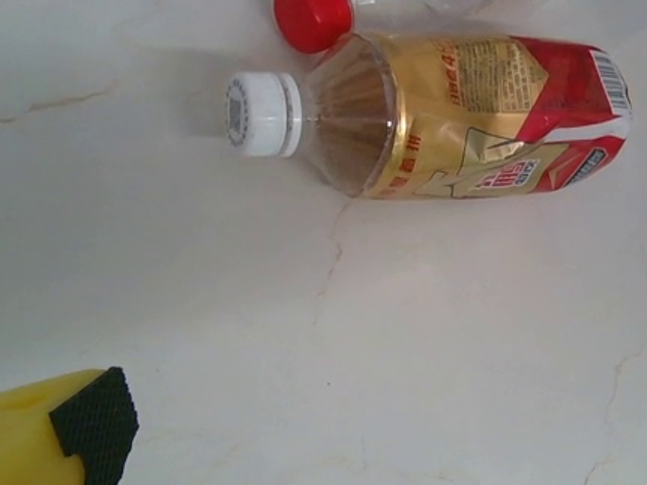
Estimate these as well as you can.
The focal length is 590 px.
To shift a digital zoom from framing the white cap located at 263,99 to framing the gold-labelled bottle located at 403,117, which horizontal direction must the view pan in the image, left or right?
right
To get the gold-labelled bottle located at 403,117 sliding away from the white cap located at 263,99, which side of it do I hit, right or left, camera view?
left
